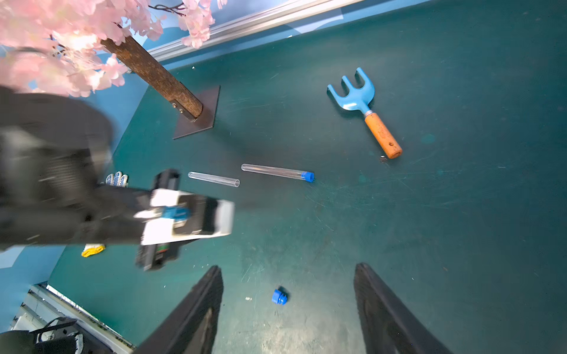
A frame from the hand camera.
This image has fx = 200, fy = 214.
Q1. Which way, and how far, should the hand shift sideways to be centered on the small blue stopper seen at (x=278, y=298)? (Unit: m)
A1. left: 0.010

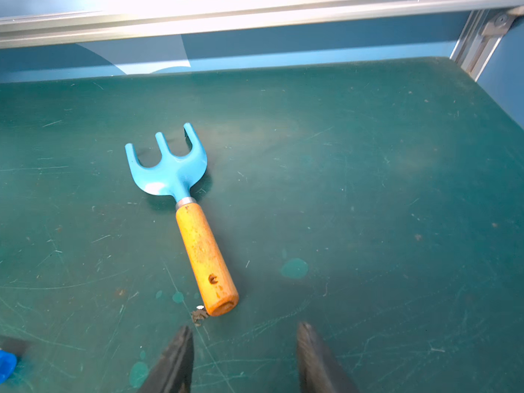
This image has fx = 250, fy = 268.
Q2. Which way, and how far, should the hand shift sideways to be centered on the metal rail seen at (x=272, y=8)? (Unit: m)
A2. right: 0.039

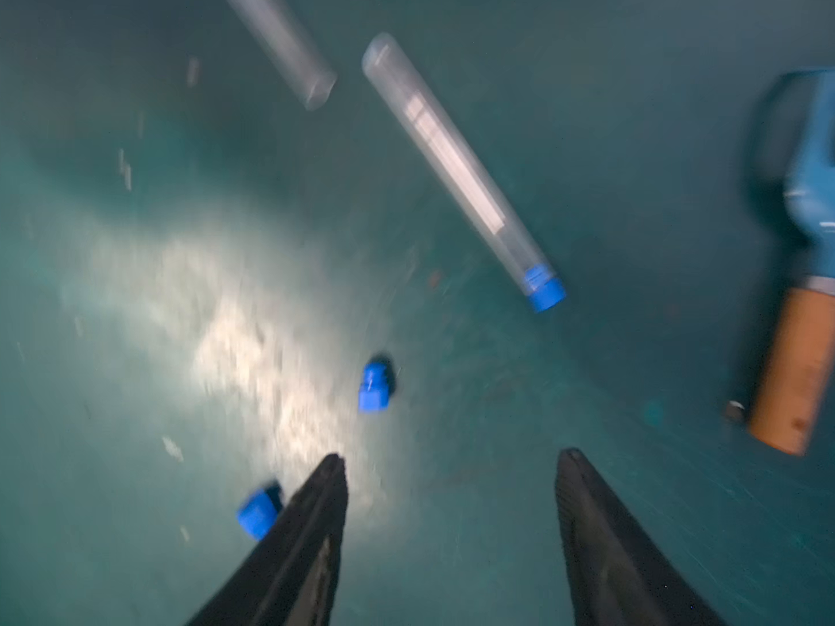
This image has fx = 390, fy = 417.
Q3. Which way, and how far, should the hand shift sideways to be centered on the blue stopper seen at (x=375, y=375)? (Unit: m)
A3. left: 0.037

